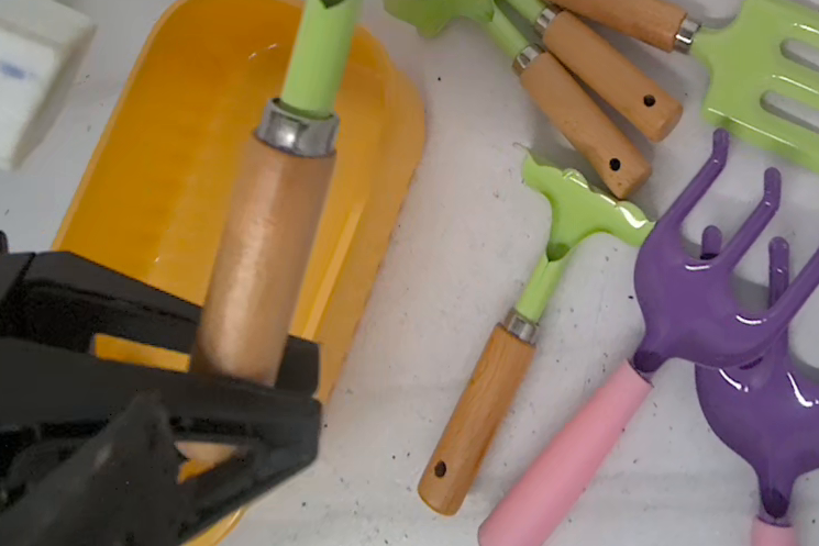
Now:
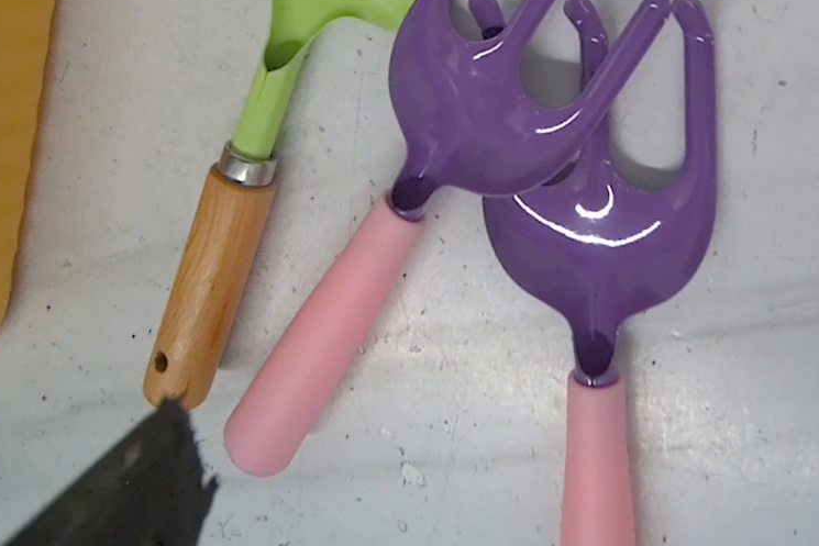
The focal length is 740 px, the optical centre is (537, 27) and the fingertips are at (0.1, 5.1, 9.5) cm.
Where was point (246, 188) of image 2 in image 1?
[523, 343]
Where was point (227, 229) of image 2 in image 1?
[505, 372]
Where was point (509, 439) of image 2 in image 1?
out of view
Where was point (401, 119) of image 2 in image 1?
[643, 306]
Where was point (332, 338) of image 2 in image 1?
[576, 466]
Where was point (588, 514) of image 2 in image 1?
out of view
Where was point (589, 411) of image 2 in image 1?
[770, 545]
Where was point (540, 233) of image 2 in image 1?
[738, 401]
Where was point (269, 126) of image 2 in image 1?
[542, 301]
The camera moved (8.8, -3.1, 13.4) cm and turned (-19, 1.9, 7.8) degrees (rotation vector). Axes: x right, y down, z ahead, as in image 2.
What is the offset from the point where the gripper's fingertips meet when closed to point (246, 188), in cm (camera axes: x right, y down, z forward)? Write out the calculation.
Same point in image 1: (523, 343)
Lens distortion: small
With the camera's turn undone = (523, 343) rotated by (19, -1.9, -7.8) degrees = (524, 82)
Parallax in x = 524 − 246 = 278 px
Pixels from centre = 524 − 537 = -13 px
Depth = (focal length × move right − pixels from centre × move ahead) / parallax = (740 × 8.8 − (-13) × 13.4) / 278 = (6512 − (-174.2)) / 278 = 6686.2 / 278 = 24.1 cm
Right of the camera ≈ -9.4 cm
Down from the camera ≈ 4.9 cm
From the fingertips = (right, down, depth) − fingertips = (-9.4, 4.9, 24.1) − (0.1, 5.1, 9.5) = (-9.5, -0.2, 14.6) cm
Between the fingers? no
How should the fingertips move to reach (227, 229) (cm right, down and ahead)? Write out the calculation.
Same point in image 1: (505, 372)
Lens distortion: small
With the camera's turn undone = (505, 372) rotated by (19, -1.9, -7.8) degrees = (511, 108)
Parallax in x = 511 − 227 = 284 px
Pixels from centre = 511 − 537 = -26 px
Depth = (focal length × move right − pixels from centre × move ahead) / parallax = (740 × 8.8 − (-26) × 13.4) / 284 = (6512 − (-348.4)) / 284 = 6860.4 / 284 = 24.2 cm
Right of the camera ≈ -10.1 cm
Down from the camera ≈ 6.2 cm
From the fingertips = (right, down, depth) − fingertips = (-10.1, 6.2, 24.2) − (0.1, 5.1, 9.5) = (-10.2, 1.1, 14.7) cm
Between the fingers? no
